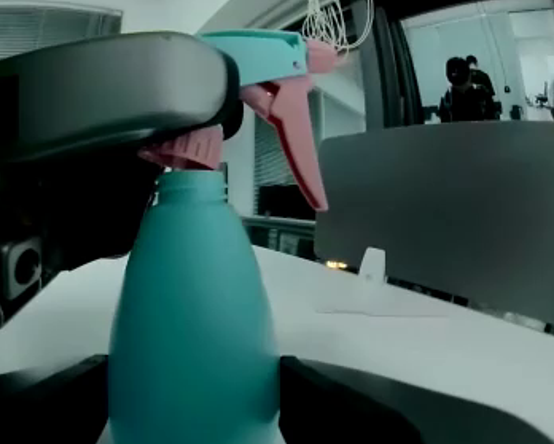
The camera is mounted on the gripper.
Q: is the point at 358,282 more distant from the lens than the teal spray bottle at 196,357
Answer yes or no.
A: yes
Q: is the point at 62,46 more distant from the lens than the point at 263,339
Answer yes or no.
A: no
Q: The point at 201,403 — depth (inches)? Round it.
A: It's about 2 inches away.
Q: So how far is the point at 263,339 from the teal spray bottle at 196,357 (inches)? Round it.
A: Straight line: 1 inch.
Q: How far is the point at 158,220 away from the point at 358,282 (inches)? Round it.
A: Best guess: 16 inches.
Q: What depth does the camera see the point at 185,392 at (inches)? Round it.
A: That's 2 inches.
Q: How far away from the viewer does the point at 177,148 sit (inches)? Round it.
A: Its depth is about 3 inches.
